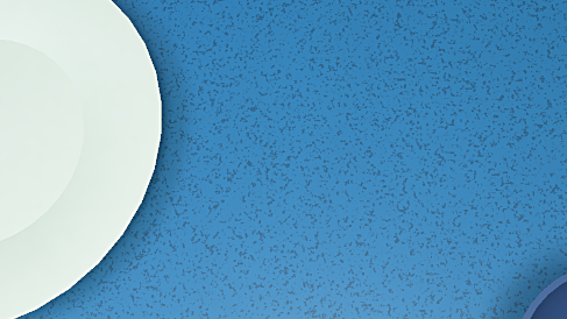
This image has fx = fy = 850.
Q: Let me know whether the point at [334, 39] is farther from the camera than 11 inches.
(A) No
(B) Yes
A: B
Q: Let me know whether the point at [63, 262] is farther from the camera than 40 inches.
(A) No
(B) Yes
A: A
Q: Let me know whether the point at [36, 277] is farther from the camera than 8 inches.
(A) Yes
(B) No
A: A
